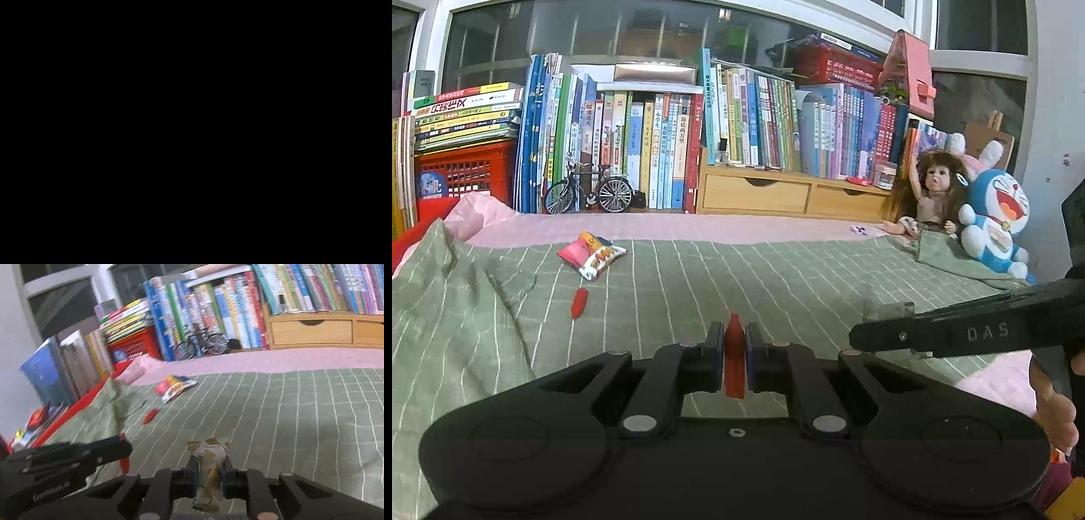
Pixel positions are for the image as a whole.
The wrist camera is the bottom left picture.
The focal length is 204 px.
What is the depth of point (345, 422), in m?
0.237
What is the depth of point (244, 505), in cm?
19.1
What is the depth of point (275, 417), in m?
0.292
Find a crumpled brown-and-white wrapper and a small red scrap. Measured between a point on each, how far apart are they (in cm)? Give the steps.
Crumpled brown-and-white wrapper: pixel (210, 468), depth: about 11.7 cm
Small red scrap: pixel (149, 416), depth: about 38.4 cm
Offset across the image: about 11.8 cm
Depth offset = 38.4 - 11.7 = 26.7 cm
Total distance = sqrt(offset across the image^2 + depth offset^2) = sqrt(11.8^2 + 26.7^2) = 29.2 cm
